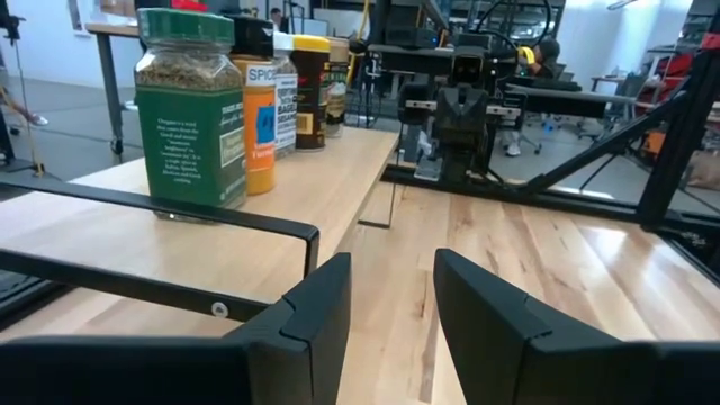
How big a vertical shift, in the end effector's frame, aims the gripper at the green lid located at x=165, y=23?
8 centimetres up

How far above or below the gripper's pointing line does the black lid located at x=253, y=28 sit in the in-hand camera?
8 centimetres up

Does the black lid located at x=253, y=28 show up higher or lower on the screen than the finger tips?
higher

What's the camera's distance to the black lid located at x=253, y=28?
21 centimetres

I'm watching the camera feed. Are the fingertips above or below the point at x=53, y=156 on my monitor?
below

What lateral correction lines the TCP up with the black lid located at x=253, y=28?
8 centimetres left

